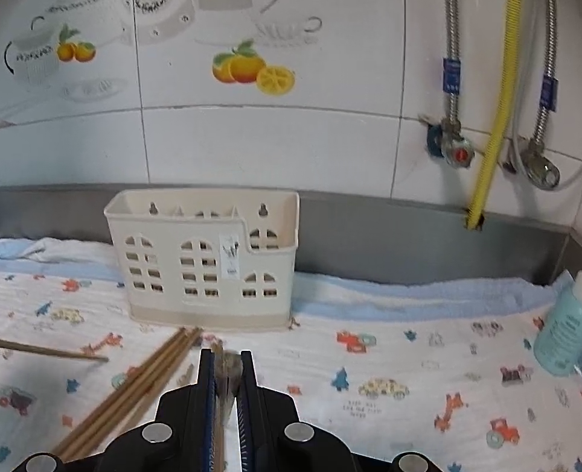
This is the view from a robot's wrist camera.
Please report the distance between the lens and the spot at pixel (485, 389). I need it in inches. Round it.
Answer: The distance between the lens and the spot at pixel (485, 389) is 13 inches.
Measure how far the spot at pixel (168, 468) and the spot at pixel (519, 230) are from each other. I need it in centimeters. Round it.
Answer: The Euclidean distance from the spot at pixel (168, 468) to the spot at pixel (519, 230) measures 54 centimeters.
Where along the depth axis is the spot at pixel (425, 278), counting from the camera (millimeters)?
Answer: From the viewpoint of this photo, the spot at pixel (425, 278) is 506 millimeters away.
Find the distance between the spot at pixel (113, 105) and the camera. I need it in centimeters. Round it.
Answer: The z-distance from the camera to the spot at pixel (113, 105) is 44 centimeters.
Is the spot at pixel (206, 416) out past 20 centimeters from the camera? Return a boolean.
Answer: False
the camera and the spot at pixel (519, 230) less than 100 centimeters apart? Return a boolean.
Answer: True
